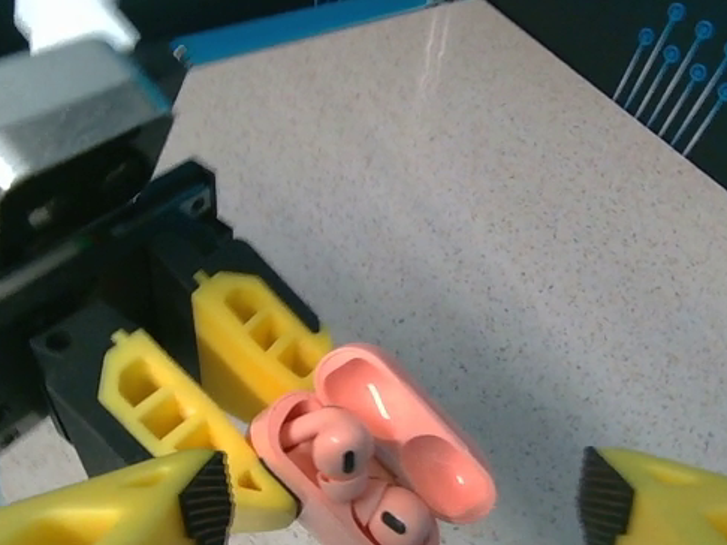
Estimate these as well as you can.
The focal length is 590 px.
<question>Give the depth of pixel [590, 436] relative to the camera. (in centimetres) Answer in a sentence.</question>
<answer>Its depth is about 43.3 centimeters.</answer>
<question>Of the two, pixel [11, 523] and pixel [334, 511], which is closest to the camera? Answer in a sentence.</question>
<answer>That would be pixel [11, 523].</answer>
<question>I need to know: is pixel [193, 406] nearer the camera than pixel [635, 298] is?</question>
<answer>yes</answer>
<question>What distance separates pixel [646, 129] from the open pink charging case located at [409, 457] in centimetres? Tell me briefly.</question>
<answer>About 63.9 centimeters.</answer>
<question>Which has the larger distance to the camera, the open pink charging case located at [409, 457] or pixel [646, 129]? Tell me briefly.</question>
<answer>Pixel [646, 129].</answer>
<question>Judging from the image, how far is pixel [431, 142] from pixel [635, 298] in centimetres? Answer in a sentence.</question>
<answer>My estimate is 25.9 centimeters.</answer>
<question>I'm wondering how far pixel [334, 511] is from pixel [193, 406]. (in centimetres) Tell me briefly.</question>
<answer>Best guess: 4.5 centimeters.</answer>
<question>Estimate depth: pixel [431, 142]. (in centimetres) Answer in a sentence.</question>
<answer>Pixel [431, 142] sits about 62.0 centimeters away.</answer>
